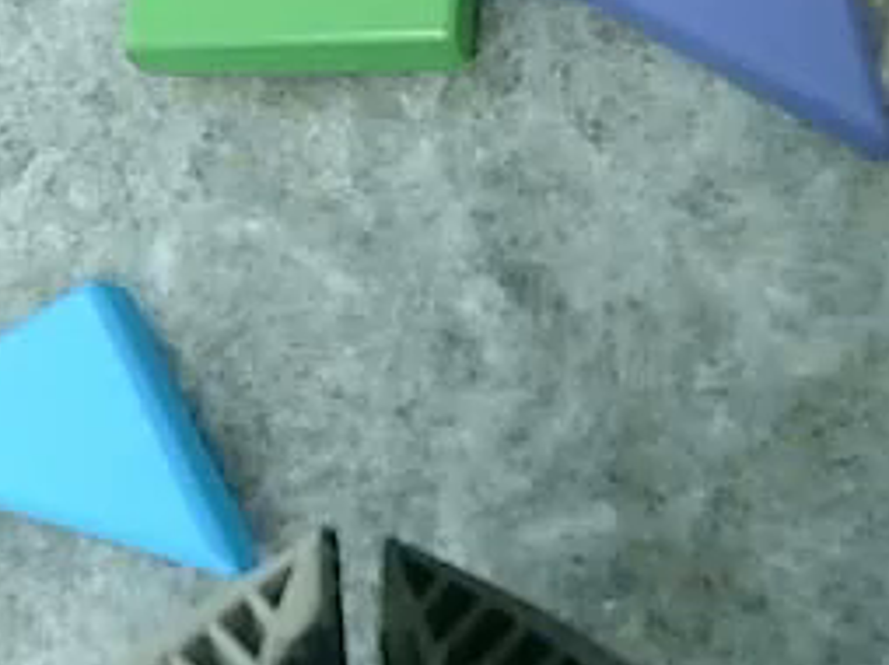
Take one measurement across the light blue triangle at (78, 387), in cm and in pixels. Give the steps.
Real size ≈ 2.4 cm
Opposite edges: (39, 519), (111, 281)
Apparent size = √((111 - 39)² + (519 - 281)²) = 249 px
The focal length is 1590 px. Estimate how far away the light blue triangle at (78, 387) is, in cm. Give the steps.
Distance = focal length · real size / apparent size = 1590 · 2.4 / 249 = 15.3 cm
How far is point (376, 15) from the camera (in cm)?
15.6
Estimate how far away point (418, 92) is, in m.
0.161
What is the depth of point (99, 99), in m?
0.167
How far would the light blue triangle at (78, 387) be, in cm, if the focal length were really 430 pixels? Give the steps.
Distance = focal length · real size / apparent size = 430 · 2.4 / 249 = 4.1 cm
